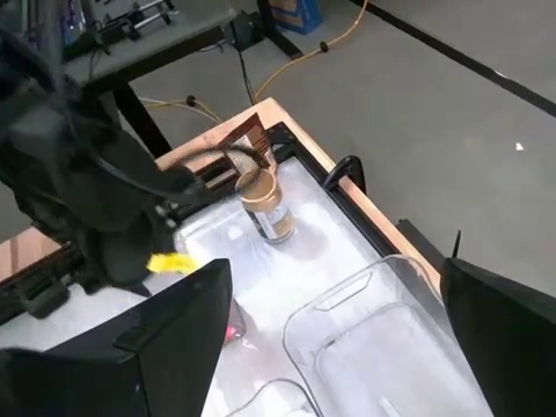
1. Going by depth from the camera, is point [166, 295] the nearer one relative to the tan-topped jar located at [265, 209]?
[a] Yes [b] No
a
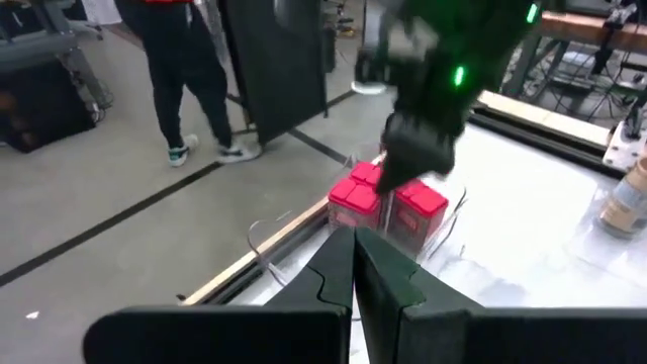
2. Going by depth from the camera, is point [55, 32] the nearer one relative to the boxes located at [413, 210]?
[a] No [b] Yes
a
